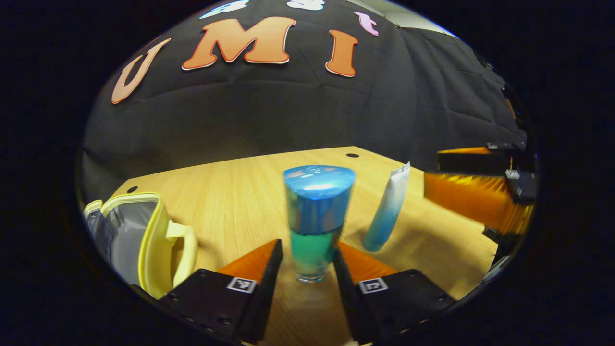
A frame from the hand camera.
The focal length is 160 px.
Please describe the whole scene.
A fisheye view looks across a light wooden table, with a blue-topped container between the gripper's fingers, a blue and white tube to its right and a pale yellow container with a grey inside to the left. Behind the table hangs a dark cloth with large orange letters and some smaller pale ones on it. Another orange and black object, which looks like part of a gripper, is at the right edge.
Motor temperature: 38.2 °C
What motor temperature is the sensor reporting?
38.2 °C
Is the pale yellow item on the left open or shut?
Open
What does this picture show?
A gripper's two fingers are on either side of a clear container with a blue top and blue-green contents, on a light wooden table.
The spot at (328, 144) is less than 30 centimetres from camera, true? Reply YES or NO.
NO
